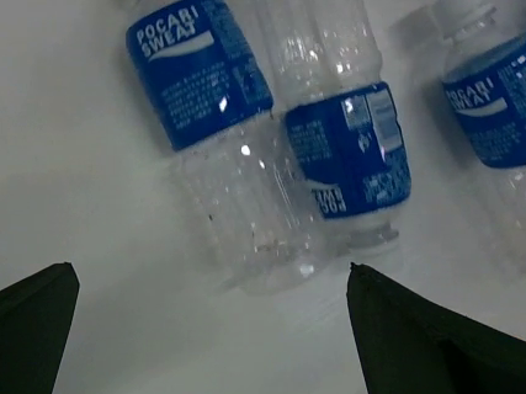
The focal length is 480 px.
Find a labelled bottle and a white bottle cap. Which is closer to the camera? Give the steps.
Labelled bottle: at (203, 81), depth ~ 24.6 cm
White bottle cap: at (466, 4), depth ~ 30.2 cm
Compare the depths: 24.6 < 30.2
Closer: labelled bottle
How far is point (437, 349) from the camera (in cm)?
8.4
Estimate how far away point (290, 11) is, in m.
0.299
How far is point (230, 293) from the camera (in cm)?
31.9
